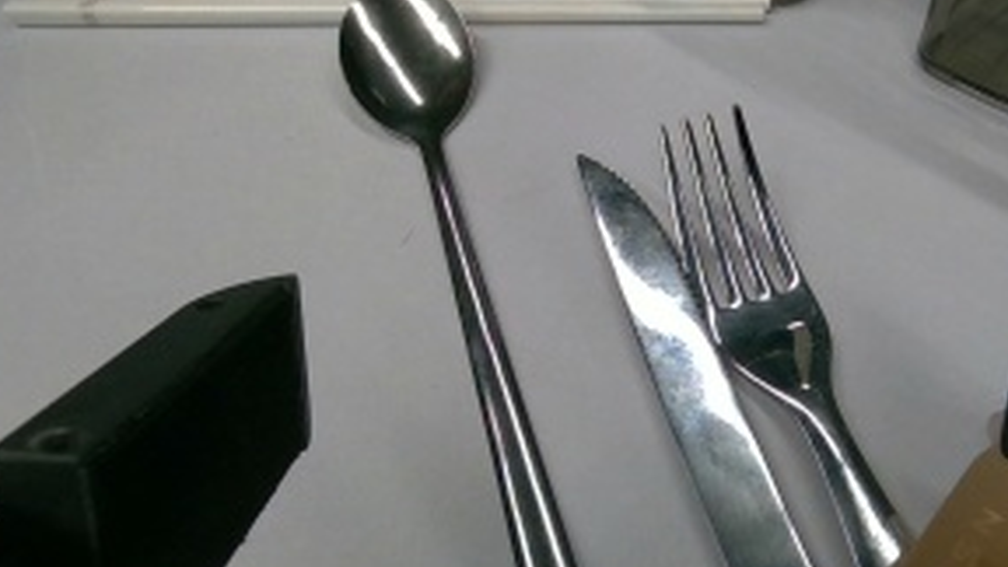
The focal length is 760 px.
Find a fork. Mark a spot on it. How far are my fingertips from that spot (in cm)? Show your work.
Where the fingertips would meet: pixel (636, 293), depth ≈ 11.2 cm
Fork: pixel (764, 316), depth ≈ 15.4 cm
Ahead = object depth - fingertip depth = 15.4 - 11.2 = 4.2 cm
Right of the fingertips ≈ 2.9 cm
Down from the fingertips ≈ 0.7 cm
Total distance = √(ahead² + right² + down²) = √(4.2² + 2.9² + 0.7²) = 5.2 cm
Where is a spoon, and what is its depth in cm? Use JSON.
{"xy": [404, 36], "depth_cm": 20.6}
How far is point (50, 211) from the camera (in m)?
0.197
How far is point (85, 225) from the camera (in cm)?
19.2
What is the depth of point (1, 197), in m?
0.202
